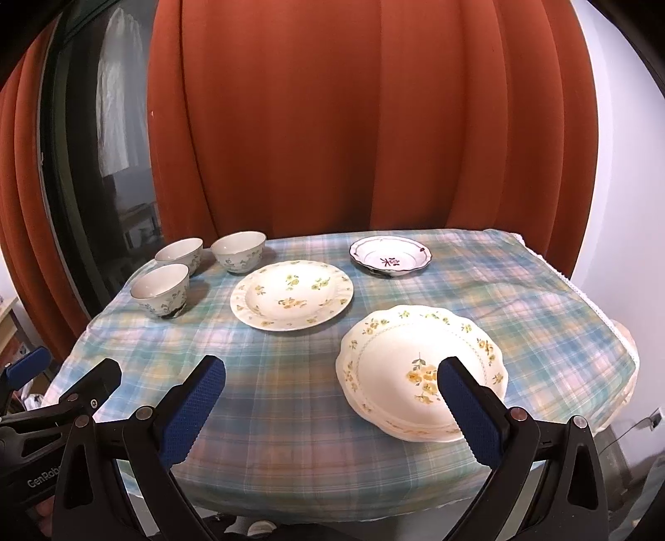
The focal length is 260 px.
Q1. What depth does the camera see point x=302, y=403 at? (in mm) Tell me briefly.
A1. Point x=302, y=403 has a depth from the camera of 276mm.

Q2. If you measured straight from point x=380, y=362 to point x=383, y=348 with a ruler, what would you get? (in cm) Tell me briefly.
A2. The Euclidean distance from point x=380, y=362 to point x=383, y=348 measures 2.2cm.

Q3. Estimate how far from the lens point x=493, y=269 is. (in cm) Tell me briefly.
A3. Along the camera's viewing axis, point x=493, y=269 is 51.7cm out.

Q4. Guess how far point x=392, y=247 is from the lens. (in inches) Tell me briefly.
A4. The camera sees point x=392, y=247 at a depth of 23.2in.

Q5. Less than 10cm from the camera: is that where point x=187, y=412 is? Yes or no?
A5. yes

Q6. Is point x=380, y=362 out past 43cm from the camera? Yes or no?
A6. no

